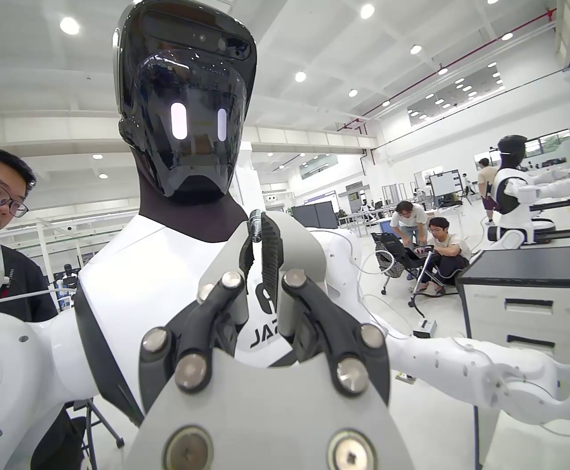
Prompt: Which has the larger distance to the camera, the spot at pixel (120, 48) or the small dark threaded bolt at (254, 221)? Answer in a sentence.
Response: Of the pair the spot at pixel (120, 48) and the small dark threaded bolt at (254, 221), the one farther out is the spot at pixel (120, 48).

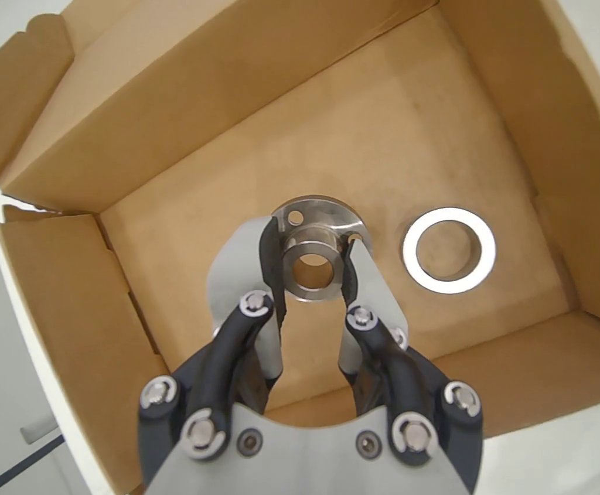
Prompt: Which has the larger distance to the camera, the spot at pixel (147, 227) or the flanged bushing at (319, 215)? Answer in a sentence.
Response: Of the pair the spot at pixel (147, 227) and the flanged bushing at (319, 215), the one farther out is the spot at pixel (147, 227).

